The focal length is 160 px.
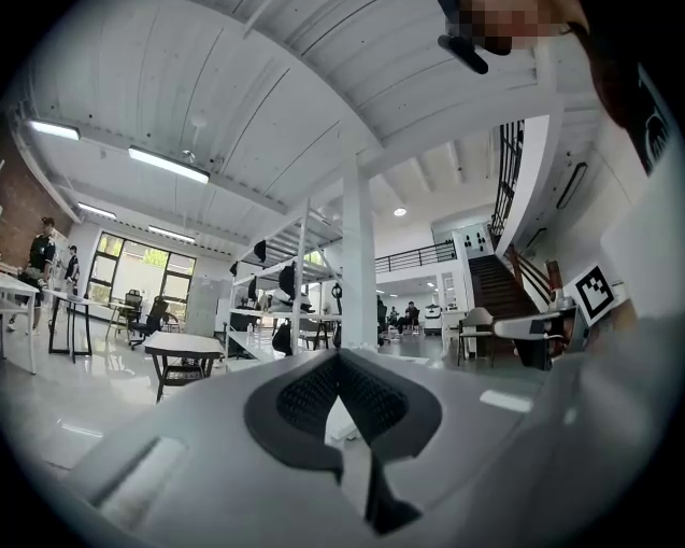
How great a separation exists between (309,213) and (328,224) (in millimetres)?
270

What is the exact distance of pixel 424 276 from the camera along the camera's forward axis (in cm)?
628.3

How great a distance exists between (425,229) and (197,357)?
7.961m

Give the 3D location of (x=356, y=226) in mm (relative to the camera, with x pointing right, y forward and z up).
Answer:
(134, 1508, 453)

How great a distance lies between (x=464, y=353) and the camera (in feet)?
7.077

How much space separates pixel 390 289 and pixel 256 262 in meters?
5.913

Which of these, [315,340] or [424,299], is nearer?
[315,340]

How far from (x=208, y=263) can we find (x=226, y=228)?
186.9 cm

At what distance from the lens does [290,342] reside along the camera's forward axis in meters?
1.064

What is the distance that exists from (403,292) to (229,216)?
670.9 centimetres

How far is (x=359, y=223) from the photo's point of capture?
149.0cm

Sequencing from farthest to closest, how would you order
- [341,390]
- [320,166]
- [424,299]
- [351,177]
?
[424,299], [320,166], [351,177], [341,390]

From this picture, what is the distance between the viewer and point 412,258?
681.8 centimetres

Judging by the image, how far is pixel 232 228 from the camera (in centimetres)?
353.4

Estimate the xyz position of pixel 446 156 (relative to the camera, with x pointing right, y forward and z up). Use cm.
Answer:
(316.7, 375.8, 350.4)

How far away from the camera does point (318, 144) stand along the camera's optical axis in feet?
5.430

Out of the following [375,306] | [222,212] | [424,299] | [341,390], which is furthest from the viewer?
[424,299]

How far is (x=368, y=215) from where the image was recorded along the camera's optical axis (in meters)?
1.638

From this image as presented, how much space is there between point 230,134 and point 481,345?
4.597 meters

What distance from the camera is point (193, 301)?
388.2 cm

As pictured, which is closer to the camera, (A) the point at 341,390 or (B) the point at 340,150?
(A) the point at 341,390

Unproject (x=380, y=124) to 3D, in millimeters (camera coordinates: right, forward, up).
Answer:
(429, 1383, 1649)

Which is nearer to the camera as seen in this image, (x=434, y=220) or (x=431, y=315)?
(x=431, y=315)
